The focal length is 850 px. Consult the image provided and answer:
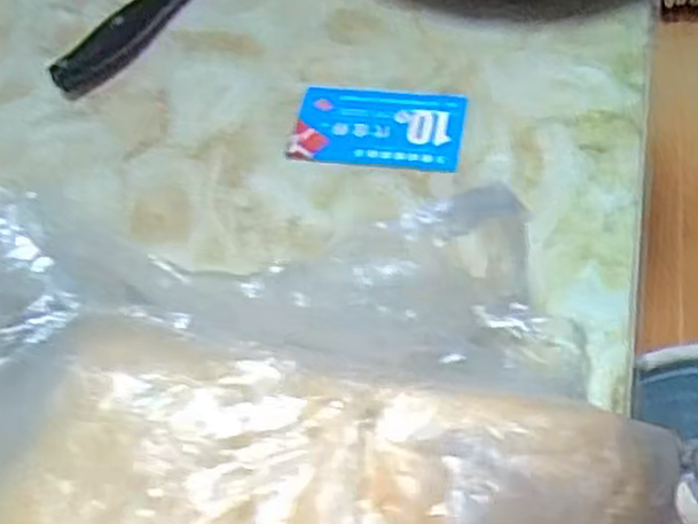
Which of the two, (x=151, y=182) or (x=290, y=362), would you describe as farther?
(x=151, y=182)

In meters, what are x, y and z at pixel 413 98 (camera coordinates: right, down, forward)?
(0.035, -0.090, 0.458)

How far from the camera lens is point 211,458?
0.920ft

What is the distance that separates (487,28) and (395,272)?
0.243 m

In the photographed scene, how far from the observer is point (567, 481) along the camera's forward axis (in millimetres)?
259

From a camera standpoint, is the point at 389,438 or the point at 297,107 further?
the point at 297,107

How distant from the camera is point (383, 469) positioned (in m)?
0.286

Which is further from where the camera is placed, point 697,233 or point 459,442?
point 697,233

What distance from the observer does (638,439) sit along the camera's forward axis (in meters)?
0.273

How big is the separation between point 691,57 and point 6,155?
100.8 cm

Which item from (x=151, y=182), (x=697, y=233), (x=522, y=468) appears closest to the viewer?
(x=522, y=468)

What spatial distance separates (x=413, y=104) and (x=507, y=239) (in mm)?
174

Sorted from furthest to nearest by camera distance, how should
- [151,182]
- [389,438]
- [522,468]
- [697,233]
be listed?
[697,233] → [151,182] → [389,438] → [522,468]

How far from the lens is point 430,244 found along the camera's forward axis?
0.977 ft

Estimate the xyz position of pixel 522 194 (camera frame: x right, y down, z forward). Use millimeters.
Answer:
(86, -34, 414)

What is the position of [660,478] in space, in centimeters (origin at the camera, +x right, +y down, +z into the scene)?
(9.9, 6.9, 26.3)

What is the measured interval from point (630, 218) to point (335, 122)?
163mm

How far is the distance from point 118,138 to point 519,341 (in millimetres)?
261

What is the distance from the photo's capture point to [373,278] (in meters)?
0.299

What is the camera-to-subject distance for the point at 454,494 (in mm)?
257

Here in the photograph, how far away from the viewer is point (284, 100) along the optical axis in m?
0.474

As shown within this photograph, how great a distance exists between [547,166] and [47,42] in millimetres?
308

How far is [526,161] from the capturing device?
0.424 meters
